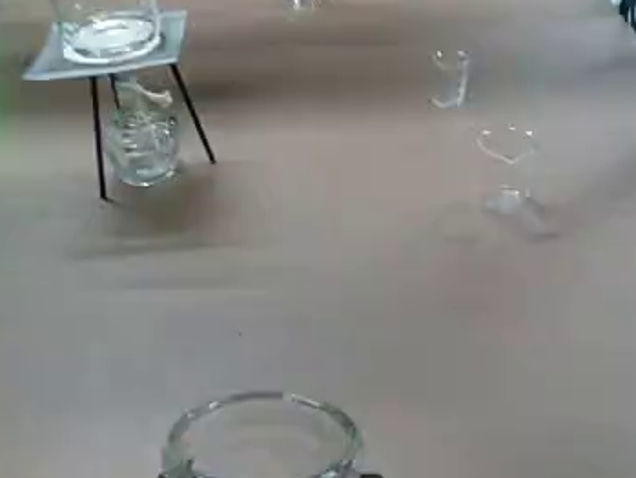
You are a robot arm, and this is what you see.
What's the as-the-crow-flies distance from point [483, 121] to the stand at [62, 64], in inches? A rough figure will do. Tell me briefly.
The straight-line distance between point [483, 121] and the stand at [62, 64] is 16 in.

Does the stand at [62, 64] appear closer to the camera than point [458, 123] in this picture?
Yes.

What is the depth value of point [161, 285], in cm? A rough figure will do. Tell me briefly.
Point [161, 285] has a depth from the camera of 56 cm.

